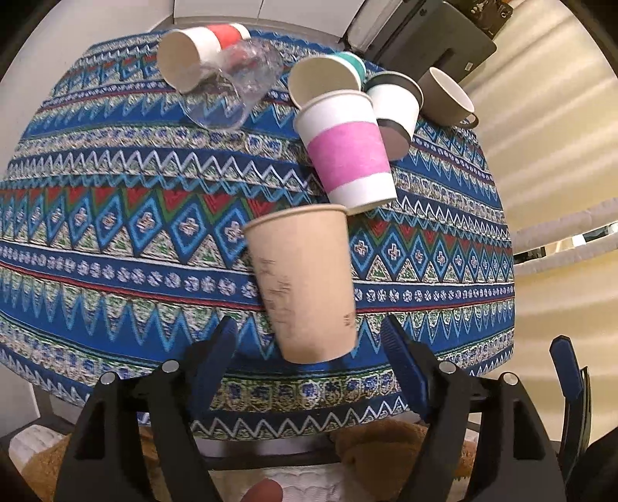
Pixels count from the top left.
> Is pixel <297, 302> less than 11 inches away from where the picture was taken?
yes
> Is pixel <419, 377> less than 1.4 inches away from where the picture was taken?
no
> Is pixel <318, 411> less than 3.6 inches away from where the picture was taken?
no
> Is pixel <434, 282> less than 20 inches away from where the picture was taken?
yes
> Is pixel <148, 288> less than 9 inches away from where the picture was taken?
yes
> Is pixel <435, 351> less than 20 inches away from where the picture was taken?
yes
